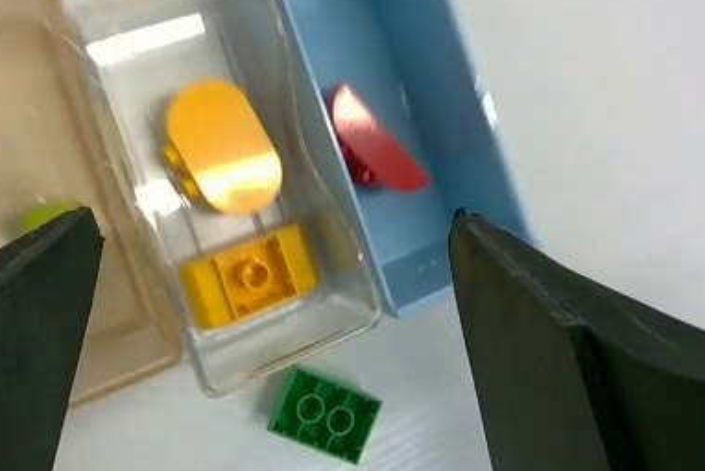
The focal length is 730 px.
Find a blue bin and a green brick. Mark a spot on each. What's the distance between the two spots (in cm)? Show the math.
Blue bin: at (368, 19), depth ≈ 36.8 cm
Green brick: at (327, 416), depth ≈ 33.3 cm
Gap in the image plane ≈ 19.0 cm
Depth gap = 36.8 - 33.3 = 3.5 cm
Total distance = √(gap in the image plane² + depth gap²) = √(19.0² + 3.5²) = 19.3 cm
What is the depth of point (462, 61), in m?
0.312
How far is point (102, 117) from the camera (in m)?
0.334
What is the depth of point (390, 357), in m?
0.363
